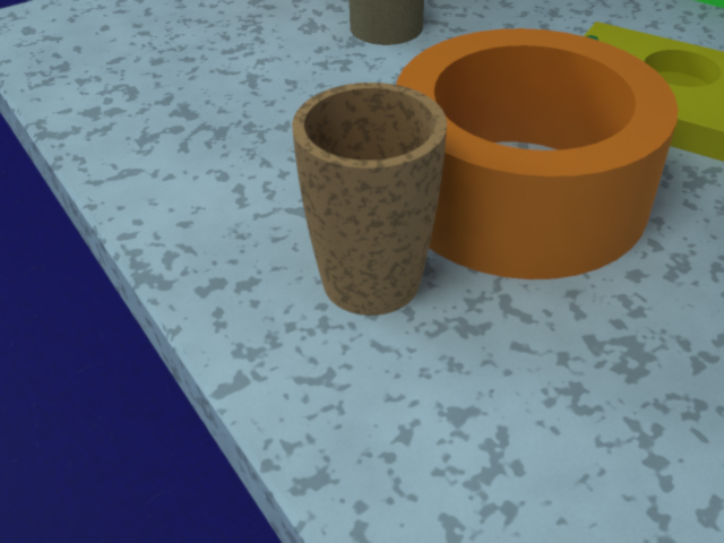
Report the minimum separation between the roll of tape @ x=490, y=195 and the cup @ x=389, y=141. 0.005 metres
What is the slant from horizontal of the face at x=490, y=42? 1°
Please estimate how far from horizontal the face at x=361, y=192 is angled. 88°
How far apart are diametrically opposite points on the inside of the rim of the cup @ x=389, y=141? 0.042 metres
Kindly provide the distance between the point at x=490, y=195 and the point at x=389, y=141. 0.040 metres
